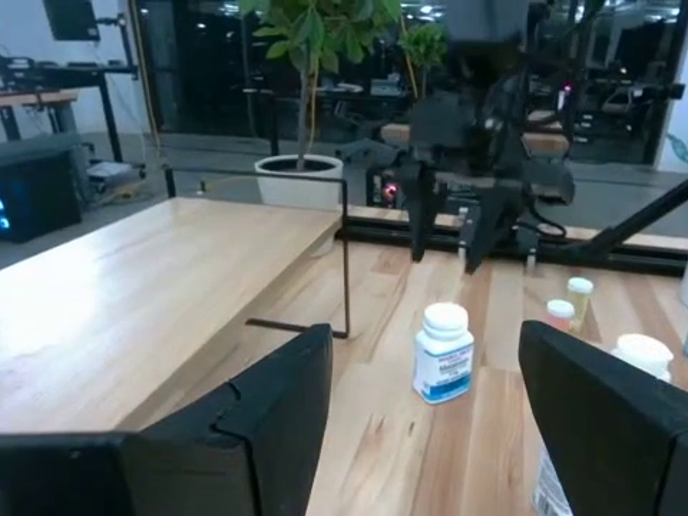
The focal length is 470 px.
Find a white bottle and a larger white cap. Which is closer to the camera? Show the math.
White bottle: pixel (443, 346), depth ≈ 40.8 cm
Larger white cap: pixel (641, 350), depth ≈ 37.0 cm
Depths: 37.0 < 40.8
Closer: larger white cap
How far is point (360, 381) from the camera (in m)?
0.459
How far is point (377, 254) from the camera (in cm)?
75.5
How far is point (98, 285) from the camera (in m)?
0.315
